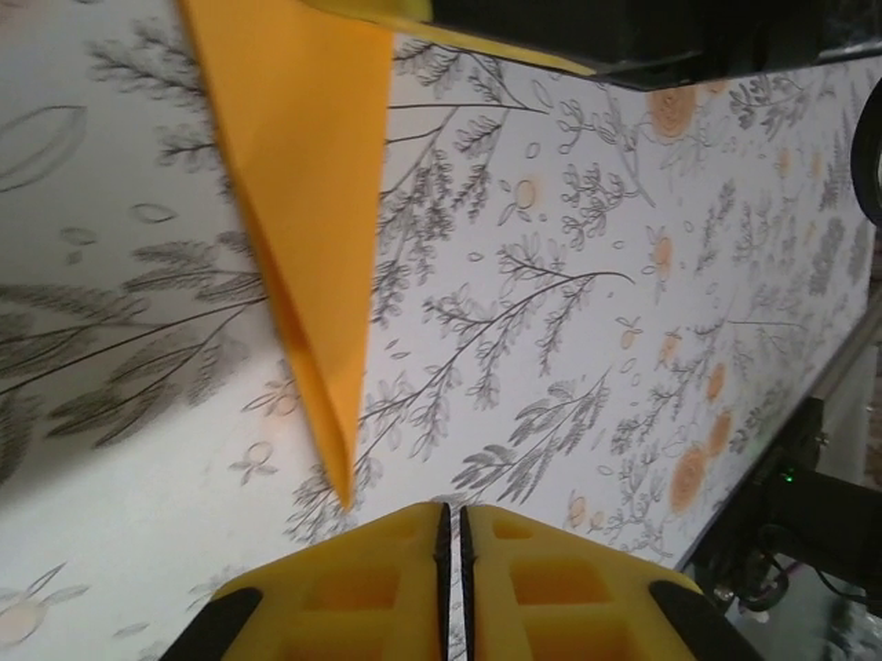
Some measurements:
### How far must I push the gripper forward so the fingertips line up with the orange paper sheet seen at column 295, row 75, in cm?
5.6 centimetres

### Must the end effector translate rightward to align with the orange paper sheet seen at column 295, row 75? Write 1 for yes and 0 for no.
0

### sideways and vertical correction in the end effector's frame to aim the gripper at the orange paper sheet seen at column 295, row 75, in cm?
3.4 centimetres left / 7.1 centimetres up

